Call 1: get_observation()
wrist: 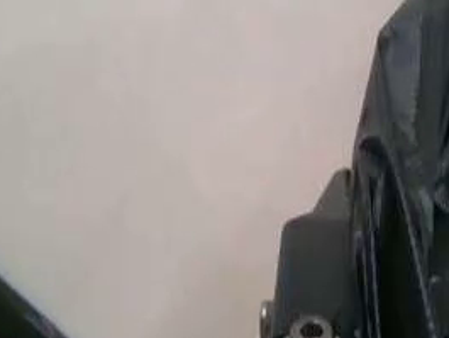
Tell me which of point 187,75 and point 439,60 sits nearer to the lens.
Point 439,60.
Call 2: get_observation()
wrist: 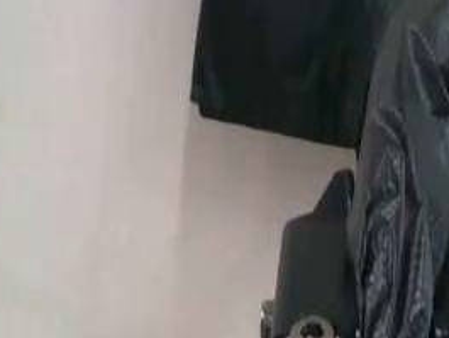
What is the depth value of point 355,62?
Approximately 39.3 cm.
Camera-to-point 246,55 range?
Approximately 38.9 cm.
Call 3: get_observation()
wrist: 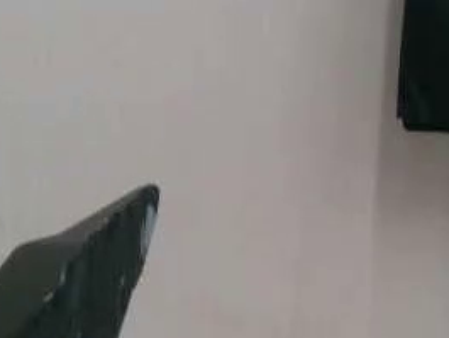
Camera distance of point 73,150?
Approximately 45.3 cm.
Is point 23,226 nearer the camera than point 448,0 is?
No.
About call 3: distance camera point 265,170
Approximately 45.7 cm.
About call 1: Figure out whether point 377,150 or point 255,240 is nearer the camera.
Point 377,150.
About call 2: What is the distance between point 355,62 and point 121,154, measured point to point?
Approximately 19.2 cm.
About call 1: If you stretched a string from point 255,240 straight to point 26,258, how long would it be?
Approximately 20.4 cm.
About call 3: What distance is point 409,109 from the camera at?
Approximately 39.3 cm.
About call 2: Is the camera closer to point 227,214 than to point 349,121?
No.
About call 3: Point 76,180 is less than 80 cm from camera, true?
Yes.
